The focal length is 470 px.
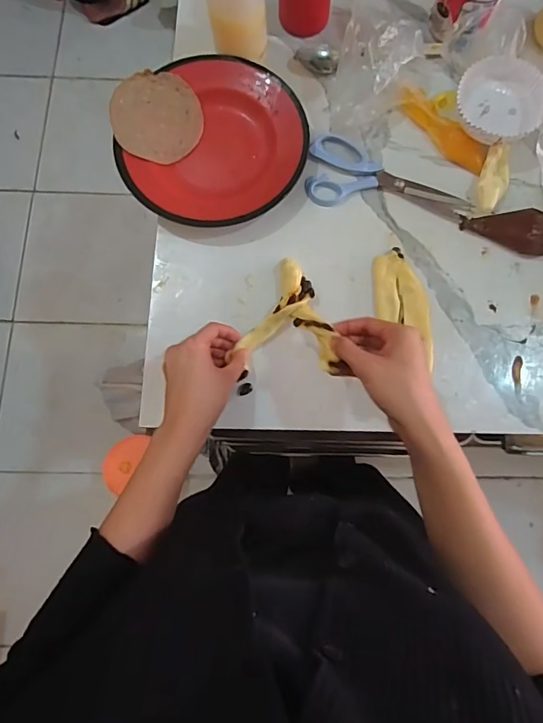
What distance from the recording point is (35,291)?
138.7cm

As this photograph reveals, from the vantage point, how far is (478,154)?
0.510 metres

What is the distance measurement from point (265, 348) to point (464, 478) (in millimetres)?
240

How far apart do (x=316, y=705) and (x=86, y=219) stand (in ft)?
4.564

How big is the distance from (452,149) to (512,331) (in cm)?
22.3

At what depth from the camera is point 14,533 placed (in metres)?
1.336

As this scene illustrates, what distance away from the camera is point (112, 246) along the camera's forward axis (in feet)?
4.496

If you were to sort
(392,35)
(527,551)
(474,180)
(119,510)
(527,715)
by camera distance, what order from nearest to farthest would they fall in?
(527,715) < (119,510) < (392,35) < (474,180) < (527,551)

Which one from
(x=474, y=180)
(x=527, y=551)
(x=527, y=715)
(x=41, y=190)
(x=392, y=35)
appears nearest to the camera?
(x=527, y=715)

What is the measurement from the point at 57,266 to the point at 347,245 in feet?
3.656

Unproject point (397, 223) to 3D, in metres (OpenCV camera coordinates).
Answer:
(0.146, -0.160, 0.519)

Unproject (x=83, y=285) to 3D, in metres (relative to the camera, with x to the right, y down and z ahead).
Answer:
(-0.549, -0.228, 1.381)

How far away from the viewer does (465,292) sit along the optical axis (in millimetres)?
508

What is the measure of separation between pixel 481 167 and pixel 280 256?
0.848 ft

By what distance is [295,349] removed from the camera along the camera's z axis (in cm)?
50.7

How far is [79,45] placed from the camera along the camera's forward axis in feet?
4.945

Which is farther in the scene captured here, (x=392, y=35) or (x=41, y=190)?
(x=41, y=190)

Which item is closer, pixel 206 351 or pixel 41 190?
pixel 206 351

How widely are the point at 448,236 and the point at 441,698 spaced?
0.432 meters

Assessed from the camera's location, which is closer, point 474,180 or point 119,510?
point 119,510

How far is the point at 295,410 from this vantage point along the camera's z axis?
507 millimetres

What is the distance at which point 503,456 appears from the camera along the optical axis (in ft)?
4.235

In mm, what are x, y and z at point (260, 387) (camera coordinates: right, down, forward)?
(-11, 26, 506)
